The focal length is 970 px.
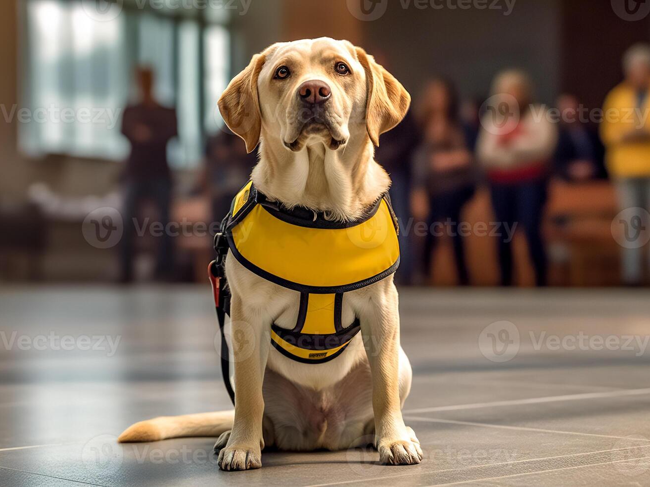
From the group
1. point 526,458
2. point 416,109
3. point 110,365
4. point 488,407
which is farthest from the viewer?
point 416,109

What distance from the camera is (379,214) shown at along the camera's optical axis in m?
2.73

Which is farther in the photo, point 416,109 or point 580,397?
point 416,109

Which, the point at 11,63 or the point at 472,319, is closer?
the point at 472,319

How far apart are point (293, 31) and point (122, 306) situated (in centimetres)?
807

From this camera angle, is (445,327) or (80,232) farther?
(80,232)

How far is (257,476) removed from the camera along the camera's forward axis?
2.37 meters

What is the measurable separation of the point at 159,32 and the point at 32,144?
3444 millimetres

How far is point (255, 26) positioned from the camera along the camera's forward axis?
60.7 feet

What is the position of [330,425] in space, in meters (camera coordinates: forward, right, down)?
(2.79, 0.02, 0.52)

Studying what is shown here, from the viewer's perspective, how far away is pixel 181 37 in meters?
19.9

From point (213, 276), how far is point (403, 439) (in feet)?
2.86

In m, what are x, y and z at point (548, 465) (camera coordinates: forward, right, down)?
(2.40, 0.55, 0.55)

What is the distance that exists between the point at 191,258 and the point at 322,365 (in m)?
14.7

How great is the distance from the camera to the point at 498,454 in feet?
8.45

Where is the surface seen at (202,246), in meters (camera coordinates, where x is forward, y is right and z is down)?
(17.08, -2.15, 0.06)

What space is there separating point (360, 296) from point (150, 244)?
15451 millimetres

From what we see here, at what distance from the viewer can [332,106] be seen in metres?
2.62

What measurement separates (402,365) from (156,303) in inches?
332

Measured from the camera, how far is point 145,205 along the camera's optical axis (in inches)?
649

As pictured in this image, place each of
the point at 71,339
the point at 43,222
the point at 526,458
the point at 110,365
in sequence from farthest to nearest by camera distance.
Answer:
1. the point at 43,222
2. the point at 71,339
3. the point at 110,365
4. the point at 526,458

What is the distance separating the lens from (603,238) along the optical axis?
1435cm

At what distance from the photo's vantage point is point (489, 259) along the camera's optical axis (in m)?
14.9
